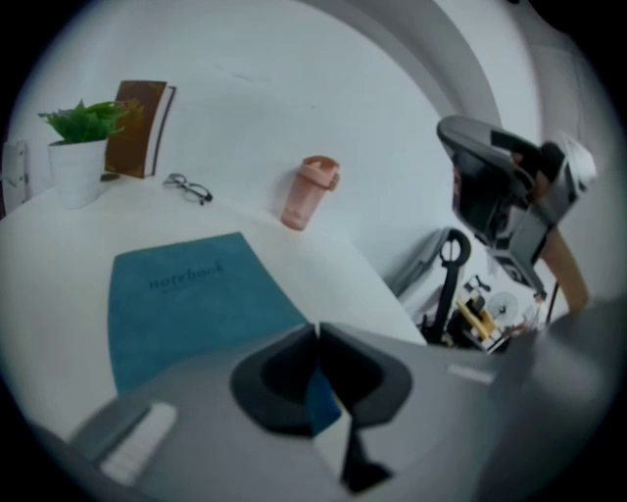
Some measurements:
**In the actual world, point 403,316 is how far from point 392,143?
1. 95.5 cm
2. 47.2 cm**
2.

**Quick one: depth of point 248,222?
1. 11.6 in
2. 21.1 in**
1.

